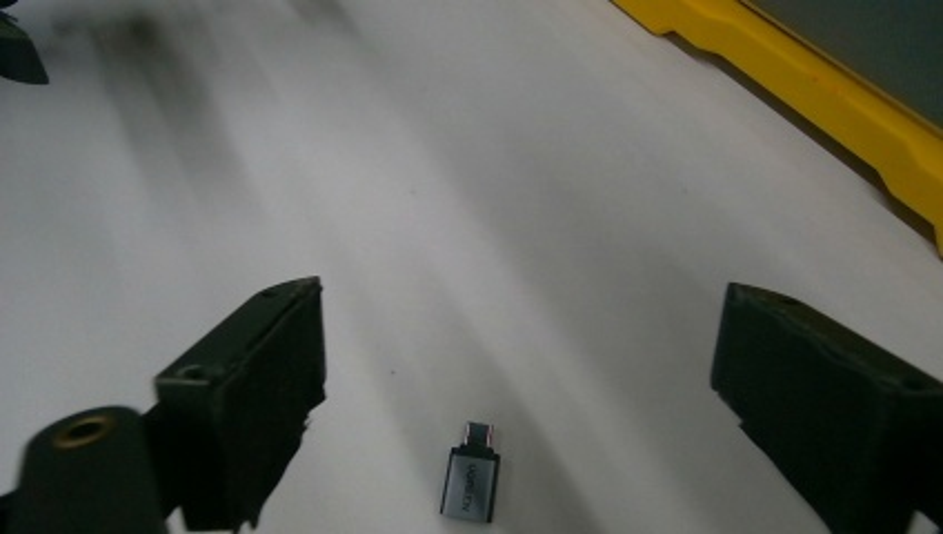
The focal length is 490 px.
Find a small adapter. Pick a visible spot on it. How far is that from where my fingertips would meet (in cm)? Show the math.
Where the fingertips would meet: at (508, 295), depth ≈ 11.2 cm
Small adapter: at (472, 486), depth ≈ 13.5 cm
Forward = object depth - fingertip depth = 13.5 - 11.2 = 2.3 cm
Right of the fingertips ≈ -0.8 cm
Down from the fingertips ≈ 5.5 cm
Straight-line distance = sqrt(forward^2 + right^2 + down^2) = sqrt(2.3^2 + (-0.8)^2 + 5.5^2) = 6.0 cm
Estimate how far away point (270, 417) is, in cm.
7.4
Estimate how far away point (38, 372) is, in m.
0.171
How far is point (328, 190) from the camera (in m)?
0.200
